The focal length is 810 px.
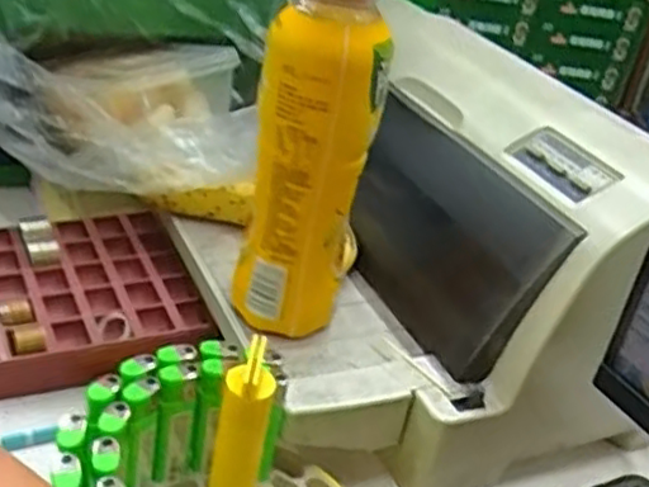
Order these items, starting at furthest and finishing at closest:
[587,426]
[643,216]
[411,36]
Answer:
[411,36], [587,426], [643,216]

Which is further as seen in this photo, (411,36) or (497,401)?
(411,36)

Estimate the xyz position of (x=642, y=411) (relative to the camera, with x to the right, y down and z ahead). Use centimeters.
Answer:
(16.0, 8.5, 41.5)

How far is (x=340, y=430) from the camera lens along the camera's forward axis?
1.387 ft

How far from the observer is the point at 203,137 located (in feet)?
1.641

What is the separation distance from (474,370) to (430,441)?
0.048 m

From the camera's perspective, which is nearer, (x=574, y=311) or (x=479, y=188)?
(x=574, y=311)

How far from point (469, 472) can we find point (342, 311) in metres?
0.117

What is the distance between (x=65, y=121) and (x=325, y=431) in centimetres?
24.8

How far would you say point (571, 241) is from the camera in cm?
43.4

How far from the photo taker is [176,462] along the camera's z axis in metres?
0.392

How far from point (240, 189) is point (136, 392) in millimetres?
206

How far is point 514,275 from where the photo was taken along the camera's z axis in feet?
1.478

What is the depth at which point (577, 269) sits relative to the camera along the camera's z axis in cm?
42.7

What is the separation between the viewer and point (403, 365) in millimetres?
454

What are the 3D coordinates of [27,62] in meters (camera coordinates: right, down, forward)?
(-0.180, -0.109, 0.479)

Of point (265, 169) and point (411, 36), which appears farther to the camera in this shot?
point (411, 36)

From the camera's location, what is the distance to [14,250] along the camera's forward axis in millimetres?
510

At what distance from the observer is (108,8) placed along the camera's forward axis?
52.0 cm

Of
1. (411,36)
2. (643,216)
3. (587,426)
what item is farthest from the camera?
(411,36)

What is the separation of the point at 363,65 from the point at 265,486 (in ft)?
0.704

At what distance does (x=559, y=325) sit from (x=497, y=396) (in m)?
0.051

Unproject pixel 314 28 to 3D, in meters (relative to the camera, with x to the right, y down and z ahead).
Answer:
(-0.005, -0.103, 0.385)
